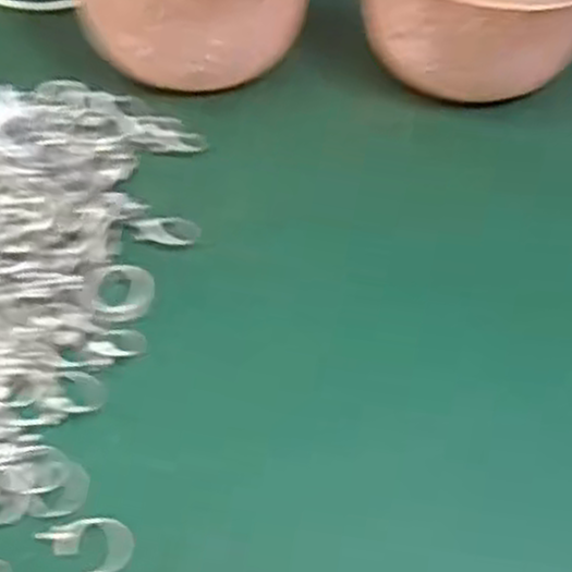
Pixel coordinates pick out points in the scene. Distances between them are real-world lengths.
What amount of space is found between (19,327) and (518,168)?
26.5 cm

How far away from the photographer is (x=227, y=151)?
17.61 inches

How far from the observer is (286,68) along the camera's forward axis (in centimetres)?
49.5

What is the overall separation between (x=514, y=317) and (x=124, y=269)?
0.655 feet

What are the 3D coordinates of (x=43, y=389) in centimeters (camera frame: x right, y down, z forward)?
(-9.8, 4.2, 34.2)

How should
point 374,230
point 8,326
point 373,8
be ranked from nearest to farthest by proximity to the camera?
point 8,326 < point 374,230 < point 373,8

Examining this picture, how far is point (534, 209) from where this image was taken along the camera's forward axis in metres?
0.445

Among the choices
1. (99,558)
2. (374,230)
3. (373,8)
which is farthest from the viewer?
(373,8)

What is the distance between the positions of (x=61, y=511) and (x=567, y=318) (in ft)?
0.915

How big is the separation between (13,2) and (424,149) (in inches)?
10.75

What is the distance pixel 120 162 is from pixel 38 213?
0.054 meters

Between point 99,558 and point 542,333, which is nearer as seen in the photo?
point 99,558

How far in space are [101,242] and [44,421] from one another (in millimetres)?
94

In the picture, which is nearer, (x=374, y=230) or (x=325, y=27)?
(x=374, y=230)

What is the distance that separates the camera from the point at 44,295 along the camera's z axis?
0.367 meters

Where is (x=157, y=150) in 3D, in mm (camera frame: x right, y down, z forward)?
(-64, -66, 440)

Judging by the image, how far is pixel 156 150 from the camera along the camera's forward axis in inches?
17.35

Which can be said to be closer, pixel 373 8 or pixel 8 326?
pixel 8 326

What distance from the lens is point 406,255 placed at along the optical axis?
430mm

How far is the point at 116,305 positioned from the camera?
374 millimetres

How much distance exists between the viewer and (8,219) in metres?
0.387

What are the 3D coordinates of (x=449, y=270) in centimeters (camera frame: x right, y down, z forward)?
(8.3, -0.7, 43.1)

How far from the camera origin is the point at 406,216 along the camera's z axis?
1.431 feet
